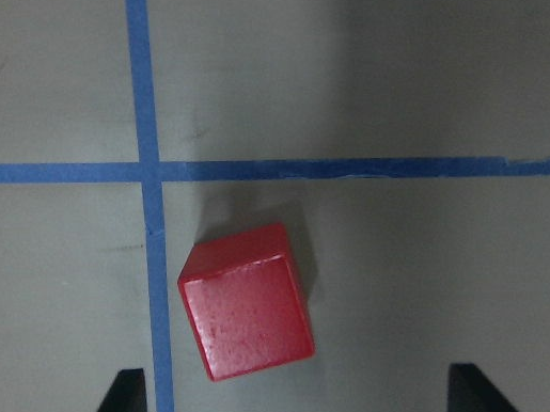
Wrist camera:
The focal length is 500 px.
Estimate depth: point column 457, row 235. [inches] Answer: About 9.9 in from the camera.
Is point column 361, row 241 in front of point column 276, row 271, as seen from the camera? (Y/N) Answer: N
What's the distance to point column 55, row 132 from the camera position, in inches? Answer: It's roughly 9.3 in from the lens.
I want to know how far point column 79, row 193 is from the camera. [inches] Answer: I'd say 9.6 in.
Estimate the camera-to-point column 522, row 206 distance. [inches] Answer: About 9.9 in.
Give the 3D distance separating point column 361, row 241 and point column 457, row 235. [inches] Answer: About 1.9 in, straight-line.
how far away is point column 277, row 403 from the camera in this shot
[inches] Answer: 10.8 in or so.
